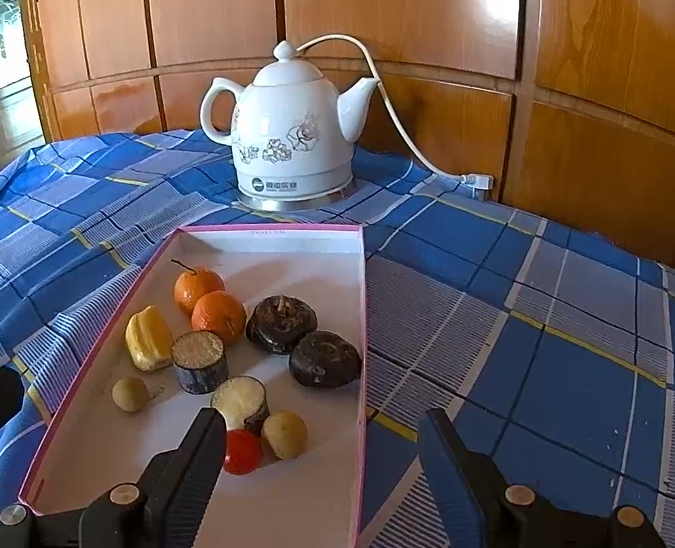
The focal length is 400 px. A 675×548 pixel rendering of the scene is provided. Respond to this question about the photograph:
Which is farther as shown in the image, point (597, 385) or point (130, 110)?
point (130, 110)

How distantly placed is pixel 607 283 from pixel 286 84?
1.331 feet

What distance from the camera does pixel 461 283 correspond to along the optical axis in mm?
350

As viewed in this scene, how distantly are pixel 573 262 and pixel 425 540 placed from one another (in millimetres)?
337

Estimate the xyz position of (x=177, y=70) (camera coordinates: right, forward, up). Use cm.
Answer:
(-33.0, 72.8, 43.9)

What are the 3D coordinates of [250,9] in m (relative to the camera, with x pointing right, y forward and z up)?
(-0.141, 0.567, 0.455)

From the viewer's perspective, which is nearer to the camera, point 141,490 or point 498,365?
point 141,490

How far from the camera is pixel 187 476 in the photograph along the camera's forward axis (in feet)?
0.258

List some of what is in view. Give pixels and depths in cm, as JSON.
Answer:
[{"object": "blue checked cover", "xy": [559, 374], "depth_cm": 26.6}, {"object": "small red fruit", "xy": [243, 451], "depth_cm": 19.0}, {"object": "flat pink-edged box", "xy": [360, 309], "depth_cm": 29.0}]

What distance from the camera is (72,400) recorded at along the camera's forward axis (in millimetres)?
207

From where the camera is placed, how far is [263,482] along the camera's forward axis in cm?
19.6

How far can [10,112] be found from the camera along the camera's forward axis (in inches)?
110.63

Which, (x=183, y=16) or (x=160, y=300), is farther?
(x=183, y=16)

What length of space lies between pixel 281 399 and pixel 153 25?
855 mm

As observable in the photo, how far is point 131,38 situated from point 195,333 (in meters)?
0.872

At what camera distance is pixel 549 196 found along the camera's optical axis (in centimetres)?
47.6

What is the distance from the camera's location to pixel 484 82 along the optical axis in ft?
1.493

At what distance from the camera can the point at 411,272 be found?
0.361 m
